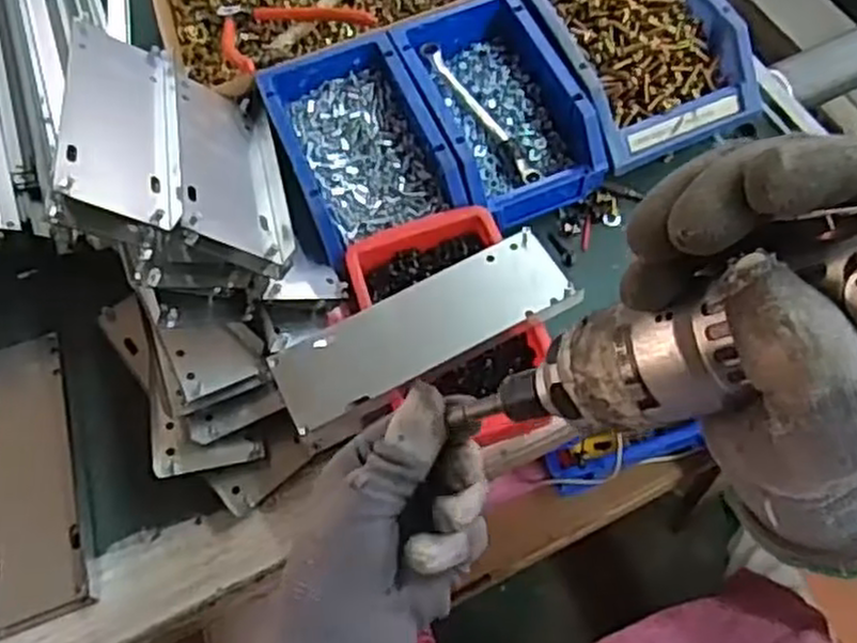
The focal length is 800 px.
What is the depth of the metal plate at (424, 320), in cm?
47.7
